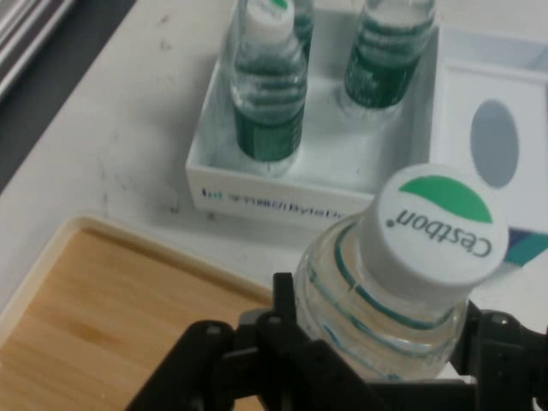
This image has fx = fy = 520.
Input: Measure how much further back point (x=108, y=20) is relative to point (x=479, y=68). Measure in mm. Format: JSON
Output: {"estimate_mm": 161}
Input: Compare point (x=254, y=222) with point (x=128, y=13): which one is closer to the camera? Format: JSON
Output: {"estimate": "point (x=254, y=222)"}
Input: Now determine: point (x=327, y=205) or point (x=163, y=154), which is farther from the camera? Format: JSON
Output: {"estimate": "point (x=163, y=154)"}
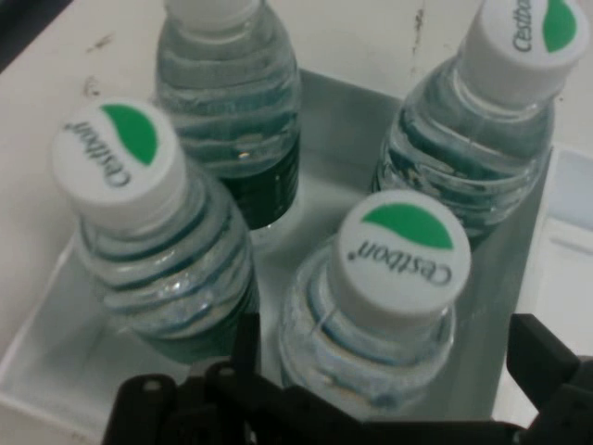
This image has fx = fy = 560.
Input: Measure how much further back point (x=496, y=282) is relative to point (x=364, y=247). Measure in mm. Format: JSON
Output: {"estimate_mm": 146}
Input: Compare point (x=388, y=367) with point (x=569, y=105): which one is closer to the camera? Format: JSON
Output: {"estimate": "point (x=388, y=367)"}
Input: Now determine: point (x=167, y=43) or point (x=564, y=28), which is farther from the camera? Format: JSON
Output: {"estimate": "point (x=167, y=43)"}
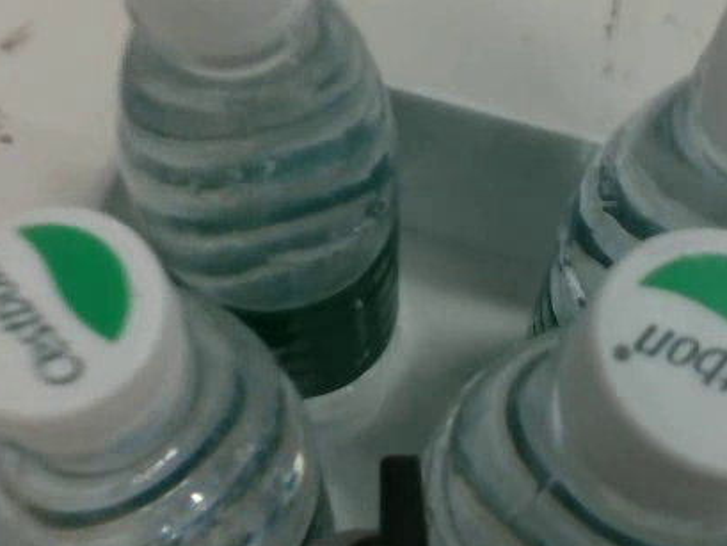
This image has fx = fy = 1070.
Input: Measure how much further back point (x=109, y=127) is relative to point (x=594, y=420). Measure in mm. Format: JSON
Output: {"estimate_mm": 246}
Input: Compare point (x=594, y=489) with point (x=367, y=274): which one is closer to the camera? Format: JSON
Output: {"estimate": "point (x=594, y=489)"}
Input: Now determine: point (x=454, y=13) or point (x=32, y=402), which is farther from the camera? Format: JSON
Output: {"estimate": "point (x=454, y=13)"}
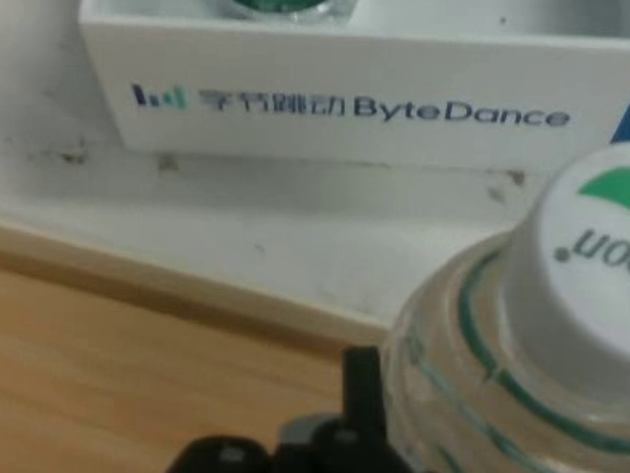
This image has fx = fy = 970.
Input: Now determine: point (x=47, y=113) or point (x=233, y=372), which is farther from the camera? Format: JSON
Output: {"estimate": "point (x=47, y=113)"}
